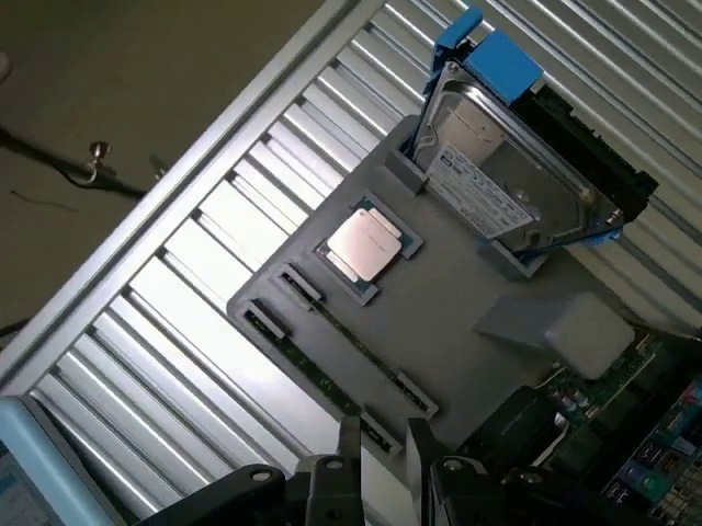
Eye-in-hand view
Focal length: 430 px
1. Any idea how wide the square silver processor at pixel <364, 246> is, in inches?
1.9
2. What's the depth of the square silver processor at pixel <364, 246> in this frame, in inches?
12.0
